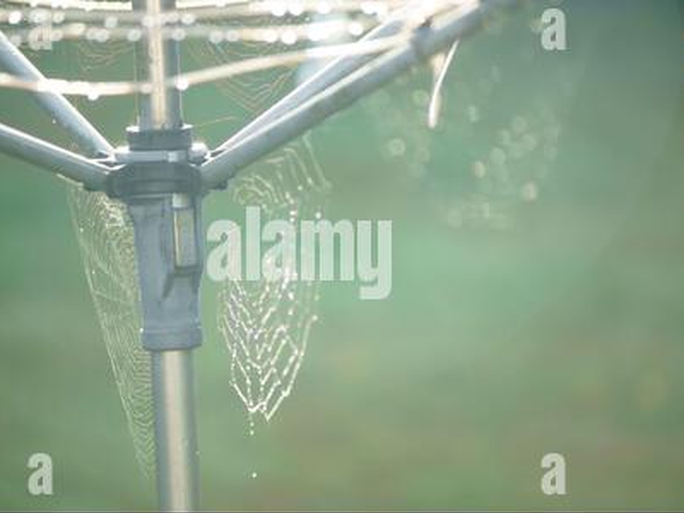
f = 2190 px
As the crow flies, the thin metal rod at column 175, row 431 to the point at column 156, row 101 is 37 centimeters.
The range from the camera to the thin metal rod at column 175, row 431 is 248 centimeters.
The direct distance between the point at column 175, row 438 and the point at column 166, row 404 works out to 4 centimeters.
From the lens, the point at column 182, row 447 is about 248 centimeters away.
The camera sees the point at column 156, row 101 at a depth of 248 centimeters.
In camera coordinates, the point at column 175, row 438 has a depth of 248 centimeters.
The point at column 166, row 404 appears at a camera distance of 247 centimeters.
